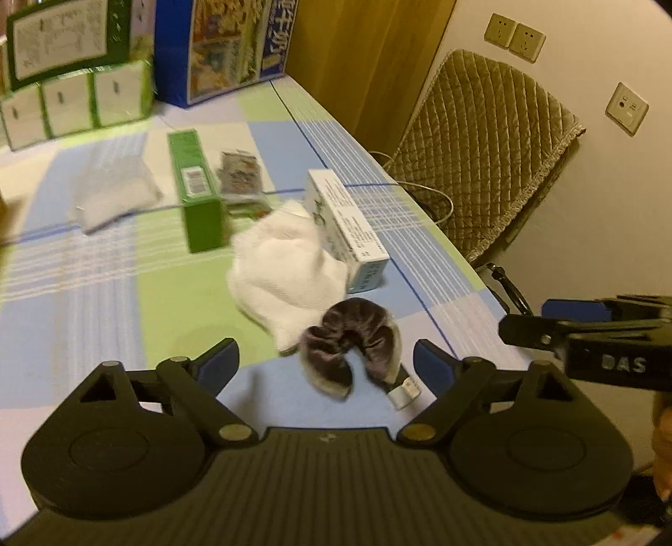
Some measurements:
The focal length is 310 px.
If I'm looking through this camera, how far away is the blue milk carton at (235, 46)? Reply in plain English.
Answer:
Around 42.1 centimeters.
In this picture, how far from the camera is the dark velvet scrunchie at (349, 340)? Reply in plain English.
Answer:
About 19.5 centimeters.
Depth ordering question: the green box at (198, 189) in front of point (162, 135) relative to the camera?
Answer:
Yes
Can you tell how far the checked tablecloth at (84, 294) is from the camera? Reply in plain English.
Answer:
Around 19.4 centimeters.
What depth does the camera see the crumpled white sock at (286, 269) at? Reply in plain English.
Answer:
It's about 20.9 centimeters away.
Tell me the distance between the camera and point (447, 90). Reply in plain English.
Answer:
Point (447, 90) sits about 70.4 centimeters away.
